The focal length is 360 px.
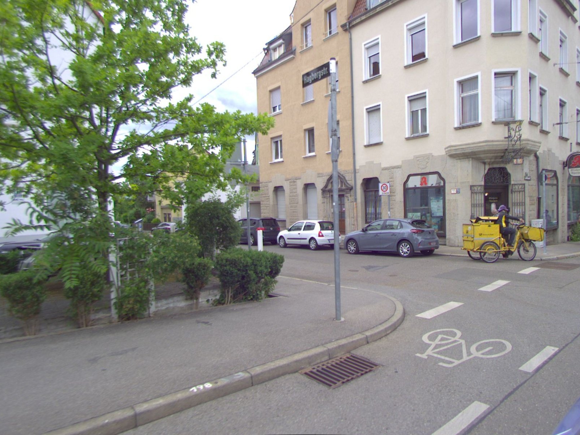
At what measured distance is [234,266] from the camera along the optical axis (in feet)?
19.5

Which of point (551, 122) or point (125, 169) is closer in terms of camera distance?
point (125, 169)

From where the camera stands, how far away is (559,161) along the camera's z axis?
56.1 feet

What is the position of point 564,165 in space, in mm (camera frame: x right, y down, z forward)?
(13945, -2560, 17567)

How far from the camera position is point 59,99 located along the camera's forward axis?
4391mm

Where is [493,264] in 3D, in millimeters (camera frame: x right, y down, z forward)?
(6115, 1349, 10558)

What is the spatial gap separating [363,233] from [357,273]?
4814 millimetres

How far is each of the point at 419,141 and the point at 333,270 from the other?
29.7ft

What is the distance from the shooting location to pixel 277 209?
25.8 meters

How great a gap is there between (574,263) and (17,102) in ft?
44.7

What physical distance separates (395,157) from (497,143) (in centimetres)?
479

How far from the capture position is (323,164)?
21458 mm

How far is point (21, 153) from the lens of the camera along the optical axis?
17.2 ft

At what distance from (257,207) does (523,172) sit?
2021 cm

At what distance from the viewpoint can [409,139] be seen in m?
16.7

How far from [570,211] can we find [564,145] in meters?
3.36

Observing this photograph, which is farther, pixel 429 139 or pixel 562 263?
pixel 429 139

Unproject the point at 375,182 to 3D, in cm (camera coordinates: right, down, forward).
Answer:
(495, -196, 2050)

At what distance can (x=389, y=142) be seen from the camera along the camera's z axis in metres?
17.7

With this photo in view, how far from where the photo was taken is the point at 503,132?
13.5m

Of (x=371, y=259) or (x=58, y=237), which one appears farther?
(x=371, y=259)

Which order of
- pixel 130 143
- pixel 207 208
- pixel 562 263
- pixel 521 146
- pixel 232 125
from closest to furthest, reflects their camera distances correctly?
1. pixel 232 125
2. pixel 130 143
3. pixel 207 208
4. pixel 562 263
5. pixel 521 146

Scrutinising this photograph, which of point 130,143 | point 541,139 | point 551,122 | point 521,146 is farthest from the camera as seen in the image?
point 551,122
